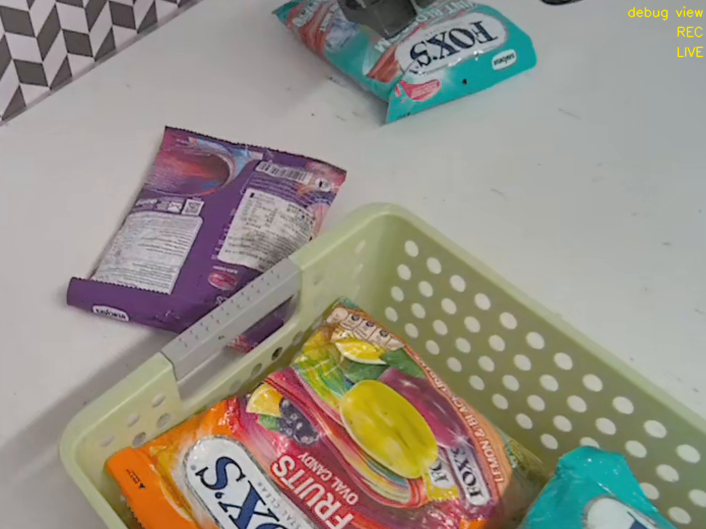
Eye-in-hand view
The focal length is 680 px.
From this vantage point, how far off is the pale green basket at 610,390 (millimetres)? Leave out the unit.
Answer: 340
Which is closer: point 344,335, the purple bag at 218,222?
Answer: point 344,335
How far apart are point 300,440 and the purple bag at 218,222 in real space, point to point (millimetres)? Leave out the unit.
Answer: 185
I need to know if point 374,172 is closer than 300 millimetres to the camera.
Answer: No.
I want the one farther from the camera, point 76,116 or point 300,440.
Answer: point 76,116
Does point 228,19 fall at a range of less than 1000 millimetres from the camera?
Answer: Yes.
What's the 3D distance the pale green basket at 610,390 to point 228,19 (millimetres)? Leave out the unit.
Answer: 467
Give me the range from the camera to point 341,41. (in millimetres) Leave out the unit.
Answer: 605
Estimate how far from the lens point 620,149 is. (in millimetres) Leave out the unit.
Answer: 578
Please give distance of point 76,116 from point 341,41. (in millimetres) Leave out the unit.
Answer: 221
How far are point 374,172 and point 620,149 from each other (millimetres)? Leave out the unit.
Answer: 171
